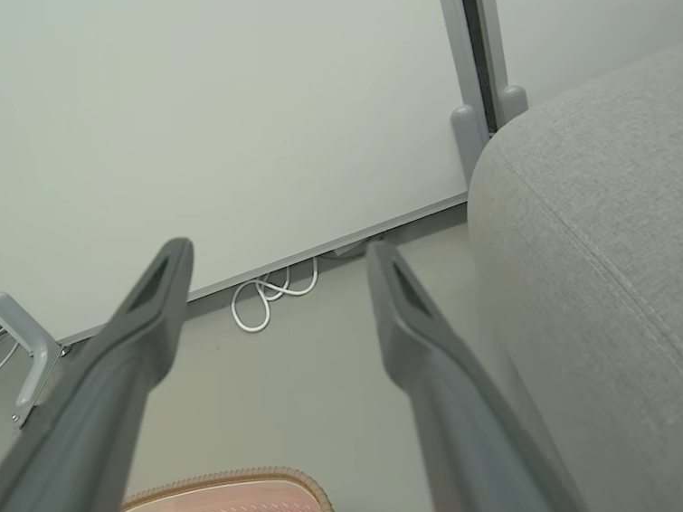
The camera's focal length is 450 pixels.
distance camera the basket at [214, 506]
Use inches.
19.2
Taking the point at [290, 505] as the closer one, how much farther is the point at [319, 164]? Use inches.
11.3
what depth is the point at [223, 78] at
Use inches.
25.6
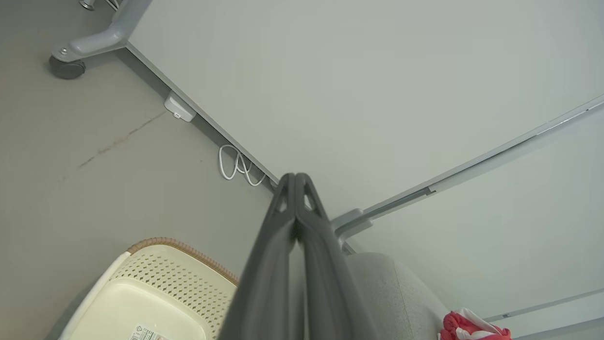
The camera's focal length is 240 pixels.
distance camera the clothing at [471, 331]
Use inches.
19.5
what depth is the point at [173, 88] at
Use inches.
27.8
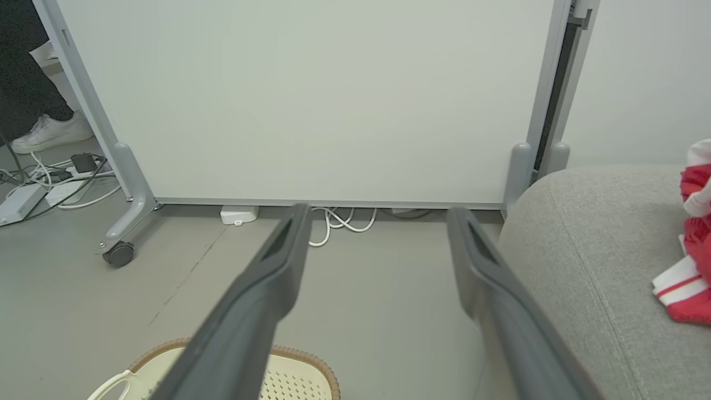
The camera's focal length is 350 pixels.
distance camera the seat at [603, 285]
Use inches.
11.2
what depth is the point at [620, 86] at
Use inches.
24.5
